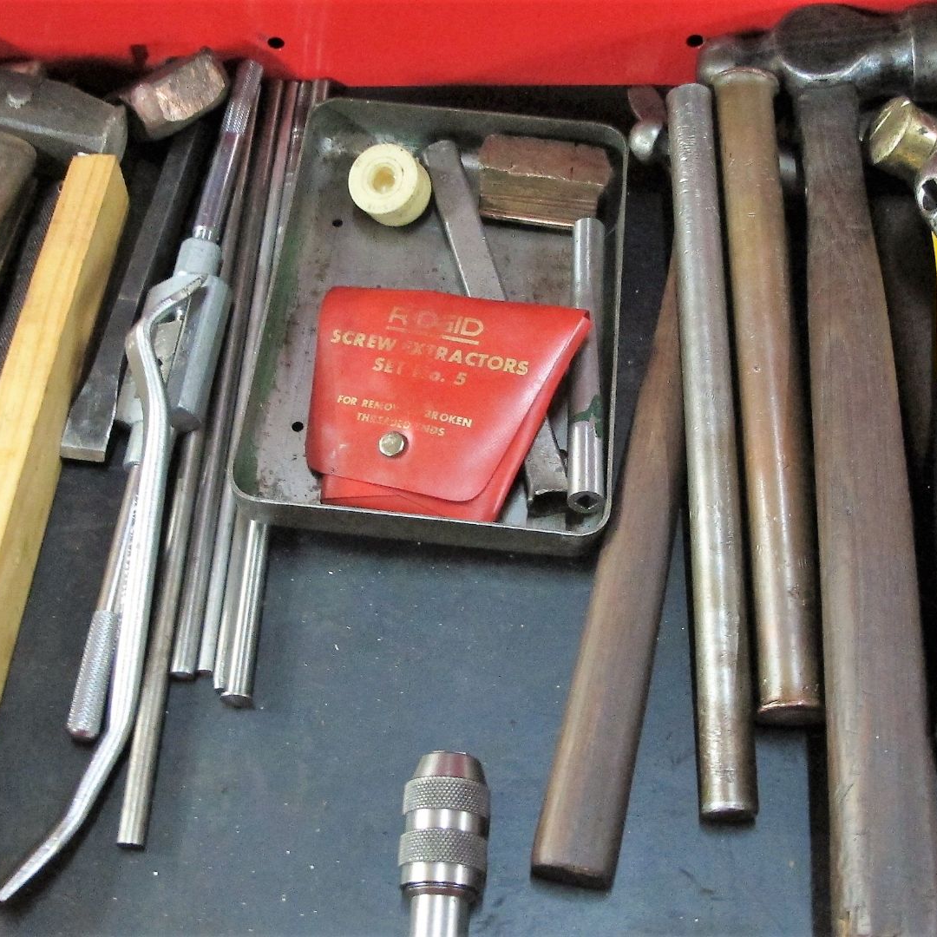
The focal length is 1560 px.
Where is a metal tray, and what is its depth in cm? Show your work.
Pixel: (402, 265)
Edge pixels: (319, 529), (475, 112)
Size in pixels = √((475 − 319)² + (529 − 112)²) = 445 px
Actual size ≈ 20.6 cm
Depth = focal length × actual size / size in pixels = 1560 × 20.6 / 445 = 72.2 cm
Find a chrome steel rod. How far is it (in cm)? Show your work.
Pixel: (710, 474)
Edge pixels: (691, 84), (730, 819)
Size in pixels = √((730 − 691)² + (819 − 84)²) = 736 px
Actual size ≈ 29.8 cm
Depth = focal length × actual size / size in pixels = 1560 × 29.8 / 736 = 63.2 cm
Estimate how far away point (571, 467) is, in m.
0.642
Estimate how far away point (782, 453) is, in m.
0.629
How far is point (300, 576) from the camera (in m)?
0.655
